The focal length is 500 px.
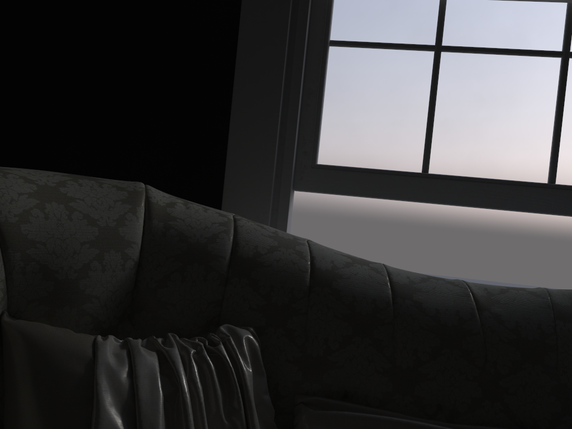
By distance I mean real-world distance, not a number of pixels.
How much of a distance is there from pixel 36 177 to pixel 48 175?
0.04 meters

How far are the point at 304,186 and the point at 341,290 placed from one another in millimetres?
679

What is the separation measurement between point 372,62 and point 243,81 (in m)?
0.47

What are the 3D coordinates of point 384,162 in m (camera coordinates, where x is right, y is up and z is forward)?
(0.36, 0.22, 1.80)

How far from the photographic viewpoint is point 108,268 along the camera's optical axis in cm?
108

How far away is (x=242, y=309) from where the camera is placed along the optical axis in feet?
3.84

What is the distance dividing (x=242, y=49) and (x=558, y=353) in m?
1.36

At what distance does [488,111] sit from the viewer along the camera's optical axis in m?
1.75

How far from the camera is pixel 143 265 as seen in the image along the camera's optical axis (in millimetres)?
1155

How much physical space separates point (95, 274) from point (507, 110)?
1.46m

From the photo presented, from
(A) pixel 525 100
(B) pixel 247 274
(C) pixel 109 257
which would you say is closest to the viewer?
(C) pixel 109 257

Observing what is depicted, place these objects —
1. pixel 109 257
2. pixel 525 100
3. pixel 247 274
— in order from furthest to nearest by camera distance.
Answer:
pixel 525 100 → pixel 247 274 → pixel 109 257

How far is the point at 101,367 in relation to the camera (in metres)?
0.88

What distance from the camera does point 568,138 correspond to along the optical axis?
1.71 metres

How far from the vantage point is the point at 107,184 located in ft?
3.97

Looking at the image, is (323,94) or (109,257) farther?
(323,94)

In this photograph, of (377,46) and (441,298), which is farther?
(377,46)

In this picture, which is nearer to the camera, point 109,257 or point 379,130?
point 109,257

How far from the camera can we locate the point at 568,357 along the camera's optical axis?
3.65 ft

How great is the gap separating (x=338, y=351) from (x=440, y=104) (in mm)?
1048

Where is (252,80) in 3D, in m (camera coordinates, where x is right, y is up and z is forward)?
(-0.12, 0.51, 1.76)

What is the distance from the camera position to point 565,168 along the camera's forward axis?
1.71 metres

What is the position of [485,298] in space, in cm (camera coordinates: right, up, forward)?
(50, -18, 124)
